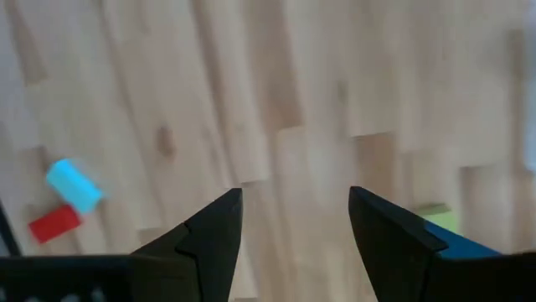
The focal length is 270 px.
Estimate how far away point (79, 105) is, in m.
0.301
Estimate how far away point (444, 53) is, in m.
0.235
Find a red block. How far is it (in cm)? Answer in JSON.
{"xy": [60, 221], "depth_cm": 32.4}
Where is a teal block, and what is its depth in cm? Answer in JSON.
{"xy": [73, 185], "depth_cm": 31.2}
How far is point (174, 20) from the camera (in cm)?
26.5
